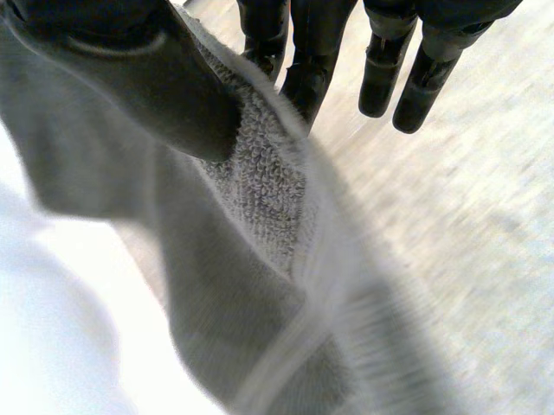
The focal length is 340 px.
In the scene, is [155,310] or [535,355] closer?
[535,355]

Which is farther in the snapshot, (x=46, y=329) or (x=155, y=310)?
(x=155, y=310)

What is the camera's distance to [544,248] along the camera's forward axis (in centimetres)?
51.2

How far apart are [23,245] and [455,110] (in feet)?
2.466

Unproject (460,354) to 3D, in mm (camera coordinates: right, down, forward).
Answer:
(280, 225, 508)

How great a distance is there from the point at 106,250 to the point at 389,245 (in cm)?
54.6

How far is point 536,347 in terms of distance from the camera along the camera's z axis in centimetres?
48.4

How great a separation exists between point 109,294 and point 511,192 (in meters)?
0.696

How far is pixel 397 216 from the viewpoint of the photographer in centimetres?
58.7

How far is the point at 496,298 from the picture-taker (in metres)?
0.513

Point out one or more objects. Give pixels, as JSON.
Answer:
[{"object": "towel", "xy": [260, 199]}]

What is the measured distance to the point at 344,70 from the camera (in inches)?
27.21

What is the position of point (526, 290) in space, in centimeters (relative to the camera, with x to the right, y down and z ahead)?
(37.8, 12.9, 50.4)

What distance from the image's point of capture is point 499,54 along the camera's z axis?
0.604 m

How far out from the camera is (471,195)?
1.839 ft

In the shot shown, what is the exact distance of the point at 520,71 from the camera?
58.6 cm

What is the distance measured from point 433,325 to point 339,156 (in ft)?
1.075
